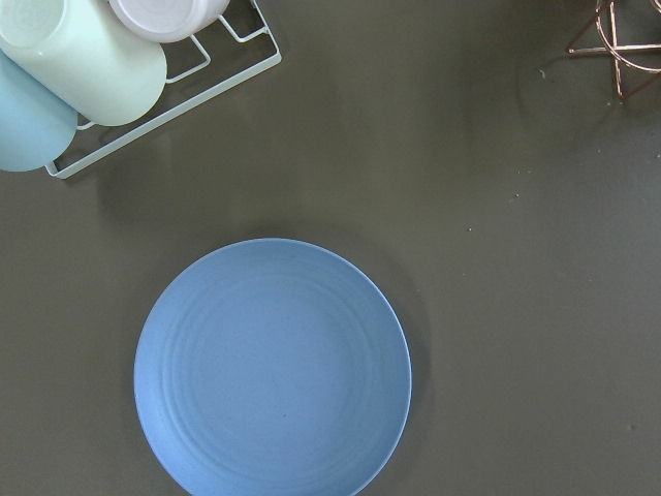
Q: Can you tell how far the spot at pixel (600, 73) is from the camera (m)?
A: 0.406
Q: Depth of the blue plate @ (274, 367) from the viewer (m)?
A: 0.410
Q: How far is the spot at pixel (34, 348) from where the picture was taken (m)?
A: 0.428
